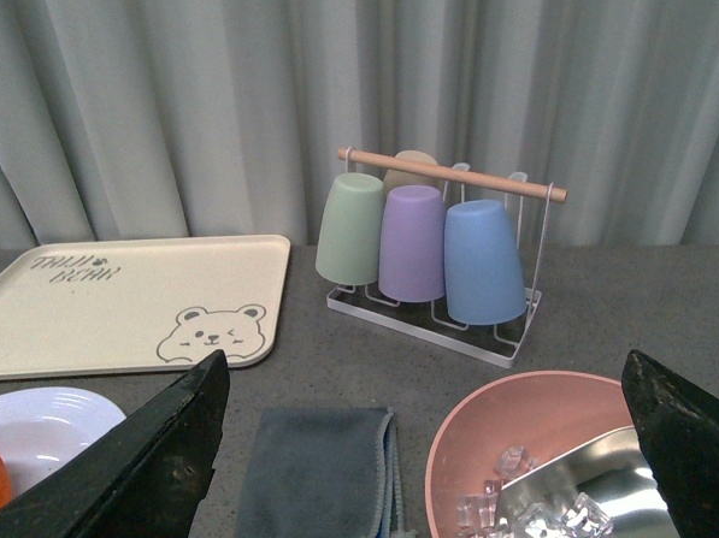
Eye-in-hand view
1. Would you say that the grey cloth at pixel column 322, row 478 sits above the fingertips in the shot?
No.
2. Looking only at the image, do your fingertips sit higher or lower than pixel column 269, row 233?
Lower.
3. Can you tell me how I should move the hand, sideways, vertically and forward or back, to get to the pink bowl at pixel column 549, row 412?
Right: 122 mm; down: 215 mm; forward: 178 mm.
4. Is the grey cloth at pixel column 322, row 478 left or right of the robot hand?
Left.
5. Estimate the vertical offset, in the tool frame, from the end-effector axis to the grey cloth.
Down: 278 mm.
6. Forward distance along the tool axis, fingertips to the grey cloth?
166 mm.
